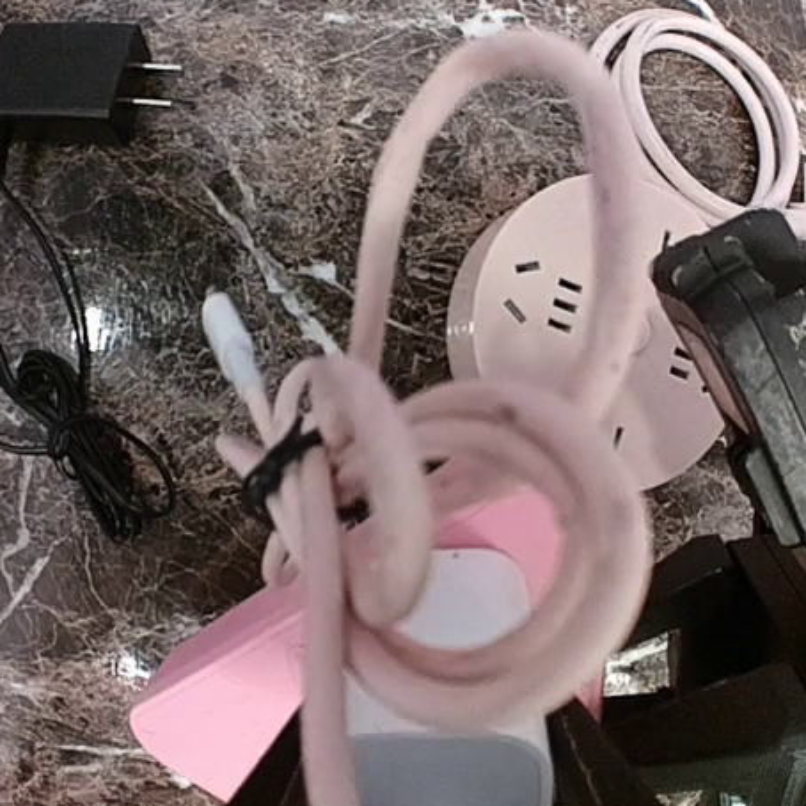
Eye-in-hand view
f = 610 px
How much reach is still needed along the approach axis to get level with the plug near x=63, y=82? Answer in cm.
10.4 centimeters
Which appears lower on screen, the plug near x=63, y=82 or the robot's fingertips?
the robot's fingertips
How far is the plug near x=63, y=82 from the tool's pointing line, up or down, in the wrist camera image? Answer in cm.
11.4 centimeters up
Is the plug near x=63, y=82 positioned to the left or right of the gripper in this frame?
left
